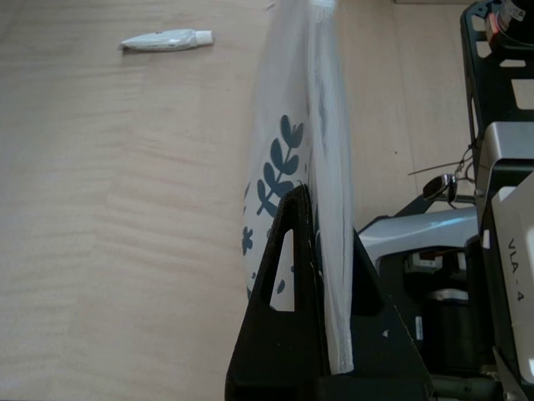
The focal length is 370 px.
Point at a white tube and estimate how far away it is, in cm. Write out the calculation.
Pixel: (170, 40)
Edge pixels: (120, 44), (213, 37)
Size in pixels = √((213 - 120)² + (44 - 37)²) = 93 px
Physical size ≈ 7.3 cm
Distance = focal length · physical size / size in pixels = 370 · 7.3 / 93 = 29.0 cm
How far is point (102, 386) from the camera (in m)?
0.190
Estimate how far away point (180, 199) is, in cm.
23.7
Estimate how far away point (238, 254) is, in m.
0.221
